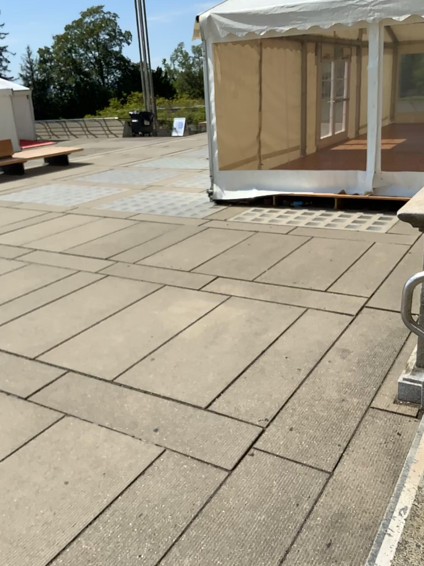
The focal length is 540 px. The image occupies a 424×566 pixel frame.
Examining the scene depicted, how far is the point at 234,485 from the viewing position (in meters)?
2.59

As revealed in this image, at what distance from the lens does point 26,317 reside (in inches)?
185

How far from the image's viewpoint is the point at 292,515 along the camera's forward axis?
7.81 feet

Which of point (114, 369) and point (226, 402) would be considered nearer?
point (226, 402)

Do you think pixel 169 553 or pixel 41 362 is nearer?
pixel 169 553

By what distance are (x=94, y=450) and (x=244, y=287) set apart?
244 centimetres

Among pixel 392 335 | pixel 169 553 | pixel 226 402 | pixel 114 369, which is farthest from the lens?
pixel 392 335

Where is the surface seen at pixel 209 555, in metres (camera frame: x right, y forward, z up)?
(-0.01, 2.21, -1.12)

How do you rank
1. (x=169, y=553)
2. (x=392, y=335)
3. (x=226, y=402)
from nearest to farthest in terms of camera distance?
(x=169, y=553) → (x=226, y=402) → (x=392, y=335)

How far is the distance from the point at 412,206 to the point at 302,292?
6.98 ft

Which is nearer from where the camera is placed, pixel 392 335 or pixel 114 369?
pixel 114 369

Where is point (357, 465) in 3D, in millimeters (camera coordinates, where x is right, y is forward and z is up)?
(717, 2659, -900)

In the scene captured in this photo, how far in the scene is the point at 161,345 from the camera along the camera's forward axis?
402cm

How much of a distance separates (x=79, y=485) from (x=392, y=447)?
62.9 inches

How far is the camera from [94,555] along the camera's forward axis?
2228mm

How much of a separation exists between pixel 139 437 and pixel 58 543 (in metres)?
0.78

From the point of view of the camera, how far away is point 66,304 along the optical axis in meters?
4.91

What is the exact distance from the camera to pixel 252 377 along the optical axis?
138 inches

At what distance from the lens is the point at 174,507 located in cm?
246

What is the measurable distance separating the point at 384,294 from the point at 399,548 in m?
2.90

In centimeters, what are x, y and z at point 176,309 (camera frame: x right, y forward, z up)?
(-30, 459, -23)

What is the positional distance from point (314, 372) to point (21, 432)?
185 centimetres

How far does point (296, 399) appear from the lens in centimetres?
324
